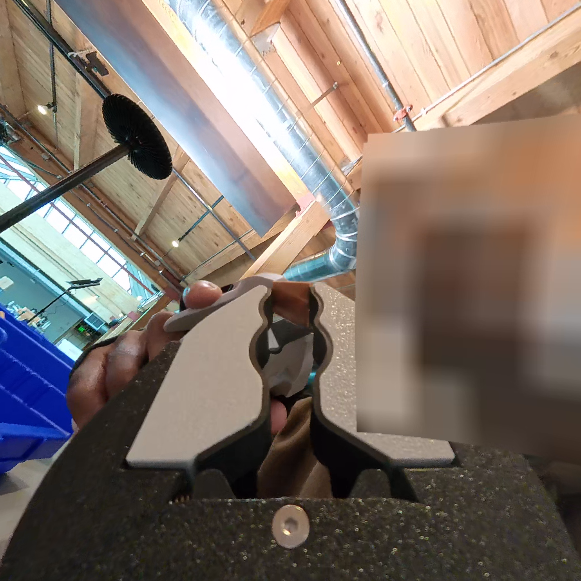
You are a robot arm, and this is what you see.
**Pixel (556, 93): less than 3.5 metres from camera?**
yes

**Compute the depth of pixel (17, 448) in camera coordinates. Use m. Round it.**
0.25 metres

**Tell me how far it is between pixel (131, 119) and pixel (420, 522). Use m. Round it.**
1.87 metres

